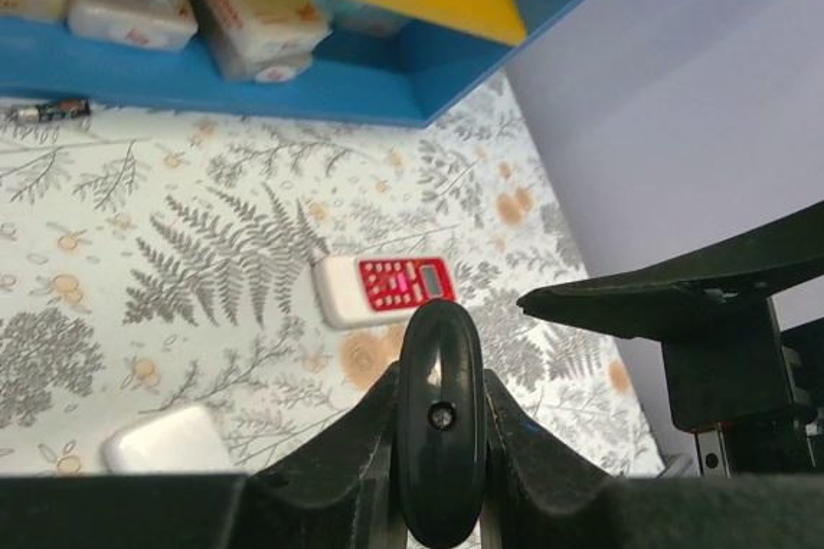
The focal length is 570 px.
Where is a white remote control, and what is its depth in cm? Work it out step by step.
Location: (366, 290)
Opposite edges: (383, 255), (383, 323)
Span in pixels = 323 - 255 = 68 px
True span ≈ 5.4 cm
Depth = focal length * true span / span in pixels = 570 * 5.4 / 68 = 45.3 cm
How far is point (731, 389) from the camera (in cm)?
21.2
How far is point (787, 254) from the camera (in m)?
0.182
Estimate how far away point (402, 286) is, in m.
0.449
